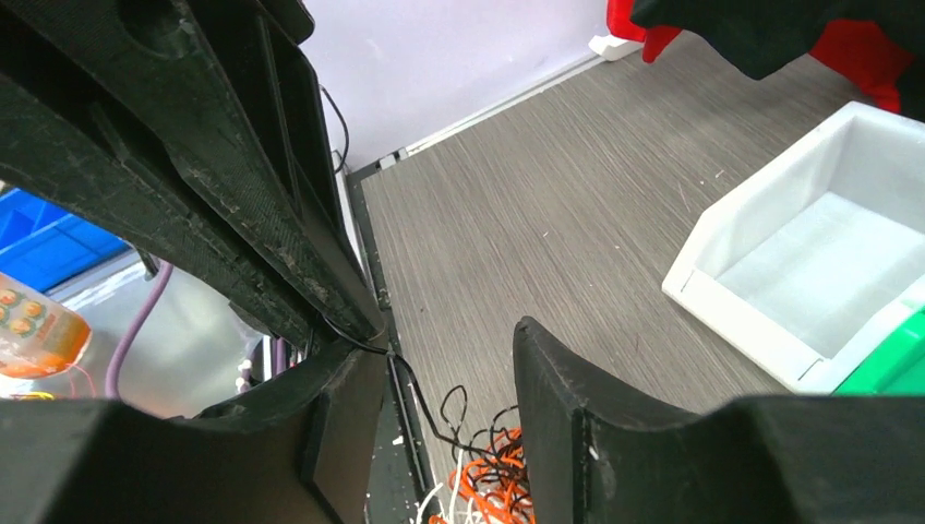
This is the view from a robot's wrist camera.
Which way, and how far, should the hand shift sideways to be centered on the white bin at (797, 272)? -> Estimate: 26.1 cm to the right.
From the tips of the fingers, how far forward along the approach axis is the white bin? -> That'd be 14.0 cm.
